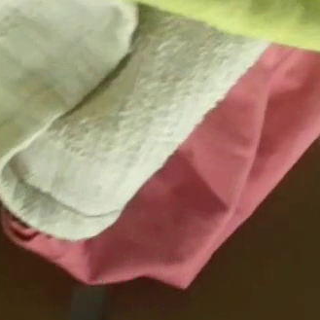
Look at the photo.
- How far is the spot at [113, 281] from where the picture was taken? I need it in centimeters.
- 33.6 centimeters.
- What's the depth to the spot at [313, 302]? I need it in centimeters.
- 35.6 centimeters.
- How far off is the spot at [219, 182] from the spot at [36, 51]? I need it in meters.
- 0.115 meters.
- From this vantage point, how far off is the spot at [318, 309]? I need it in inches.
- 13.9 inches.
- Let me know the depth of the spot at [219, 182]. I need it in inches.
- 13.1 inches.
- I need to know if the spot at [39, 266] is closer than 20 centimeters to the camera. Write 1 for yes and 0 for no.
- 0
